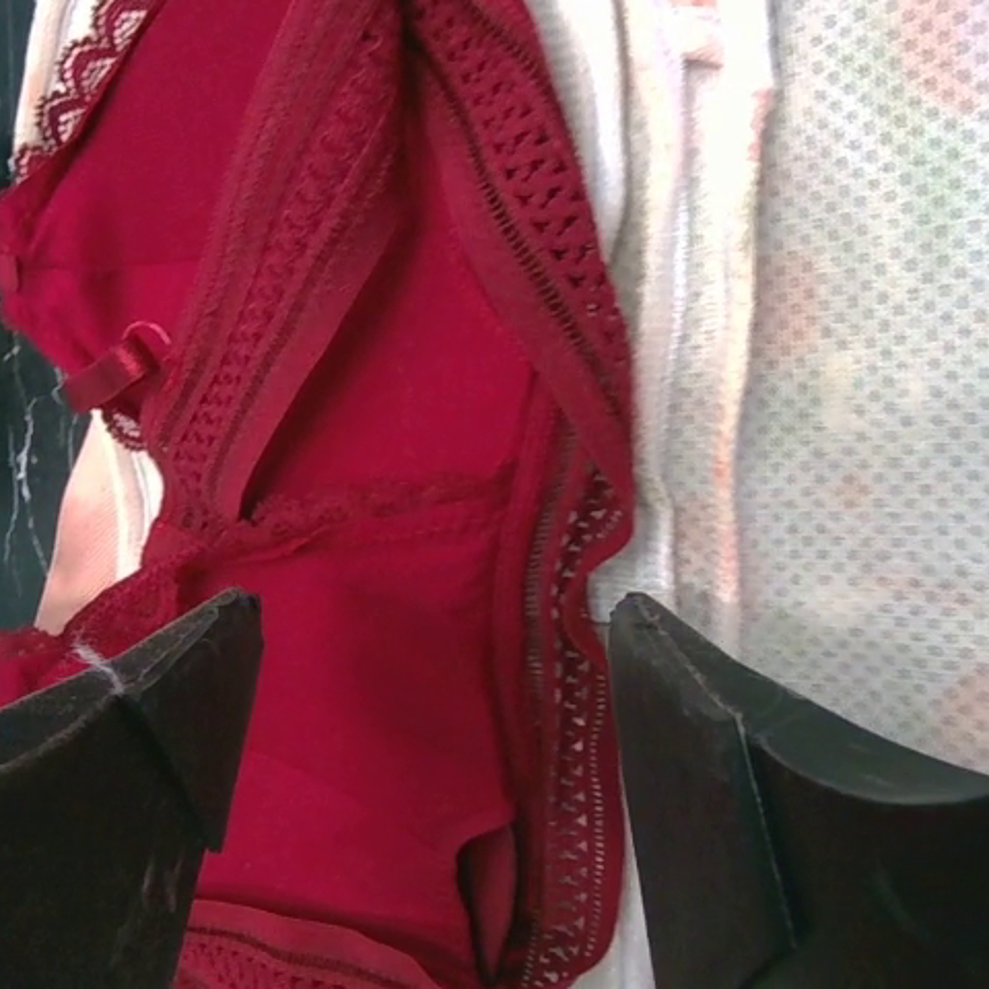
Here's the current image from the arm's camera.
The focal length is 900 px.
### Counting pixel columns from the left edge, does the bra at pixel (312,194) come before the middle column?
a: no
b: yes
b

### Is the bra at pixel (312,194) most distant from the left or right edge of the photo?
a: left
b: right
b

